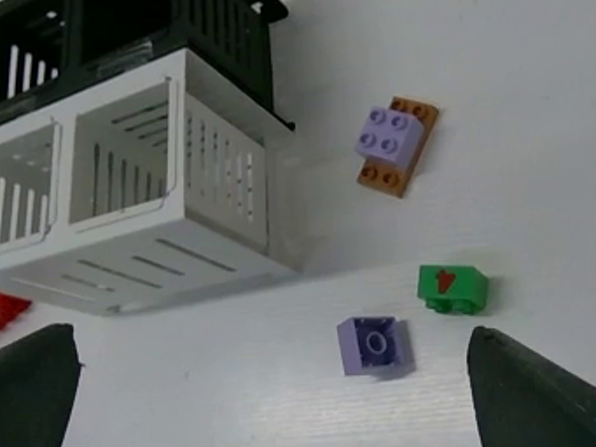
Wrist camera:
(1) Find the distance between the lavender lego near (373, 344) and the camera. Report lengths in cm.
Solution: 41.2cm.
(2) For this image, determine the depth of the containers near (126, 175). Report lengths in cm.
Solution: The camera is 46.0cm from the containers near (126, 175).
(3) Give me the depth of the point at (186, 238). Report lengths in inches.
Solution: Maybe 15.4in.
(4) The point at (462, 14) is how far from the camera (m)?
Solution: 0.466m or so.
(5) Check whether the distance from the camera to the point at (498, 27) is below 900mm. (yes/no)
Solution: yes
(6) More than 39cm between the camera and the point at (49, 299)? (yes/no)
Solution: yes
